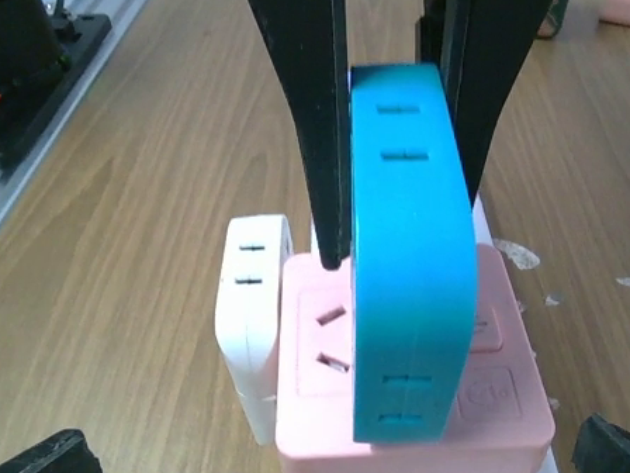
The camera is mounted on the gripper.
Operator: How far away does the spot at (138, 406) sit from the point where this was shot?
Robot: 219 millimeters
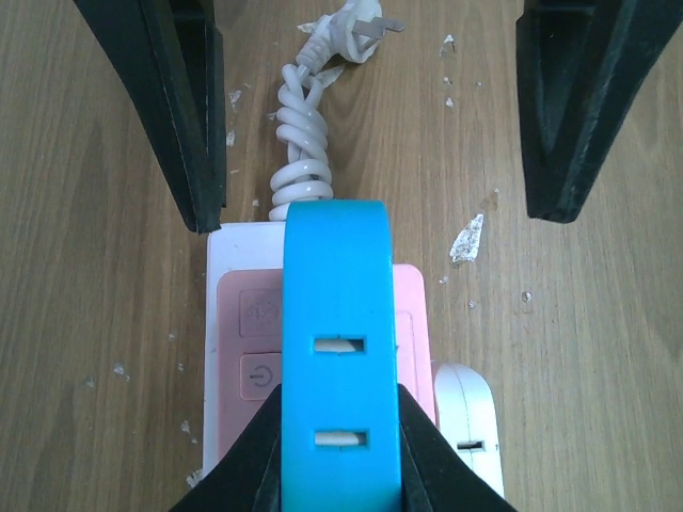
Operator: How far away does the spot at (617, 43) sit from the point where this was shot?
Robot: 80 millimeters
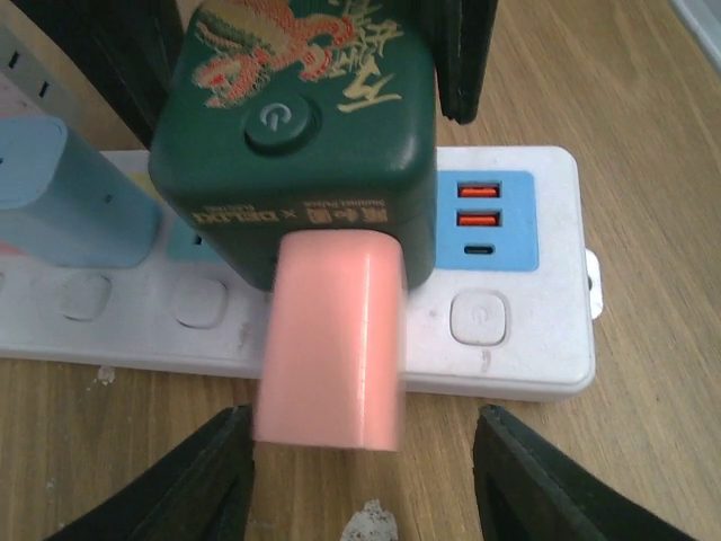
Operator: How far away does the spot at (199, 364) sit from the point where this was shot?
Robot: 131 millimeters
